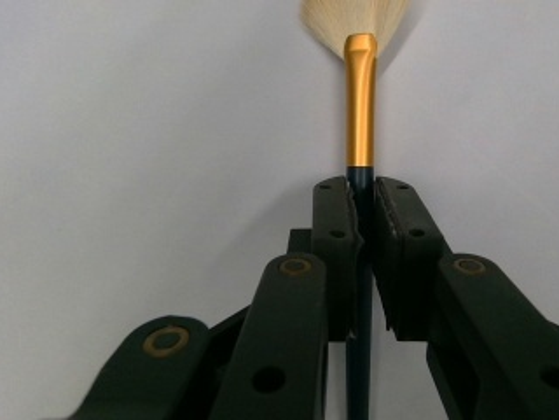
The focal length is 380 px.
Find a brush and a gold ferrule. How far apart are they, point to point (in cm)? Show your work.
Brush: pixel (355, 25), depth ~ 9.5 cm
Gold ferrule: pixel (358, 49), depth ~ 9.4 cm
Gap in the image plane ~ 0.7 cm
Depth gap = 9.5 - 9.4 = 0.1 cm
Total distance = sqrt(gap in the image plane**2 + depth gap**2) = sqrt(0.7**2 + 0.1**2) = 0.7 cm
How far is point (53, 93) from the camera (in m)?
0.101
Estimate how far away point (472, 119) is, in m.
0.108
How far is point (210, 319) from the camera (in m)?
0.106
